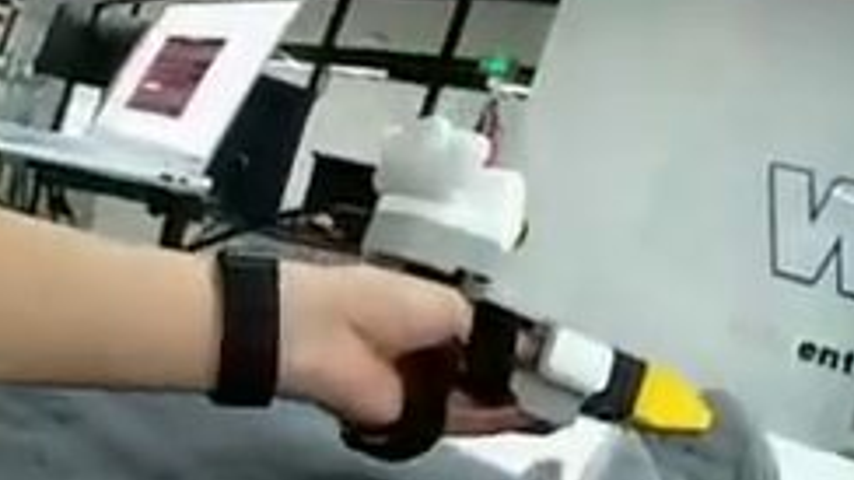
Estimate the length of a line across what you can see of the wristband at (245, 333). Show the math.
Actual span ≈ 6.2 cm
Endpoints: (244, 405), (248, 254)
Apparent span = √((248 - 244)² + (405 - 254)²) = 151 px
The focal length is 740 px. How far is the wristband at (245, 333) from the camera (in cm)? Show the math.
Distance from the camera = focal length · actual span / apparent span = 740 · 6.2 / 151 = 30.4 cm
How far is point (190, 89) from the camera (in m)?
0.783
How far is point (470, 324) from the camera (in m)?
0.330
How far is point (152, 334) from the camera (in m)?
0.260
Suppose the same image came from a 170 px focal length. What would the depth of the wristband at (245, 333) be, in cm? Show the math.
Distance from the camera = focal length · actual span / apparent span = 170 · 6.2 / 151 = 7.0 cm
